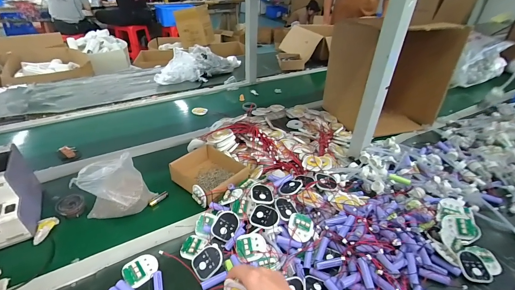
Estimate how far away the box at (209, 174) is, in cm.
69.1
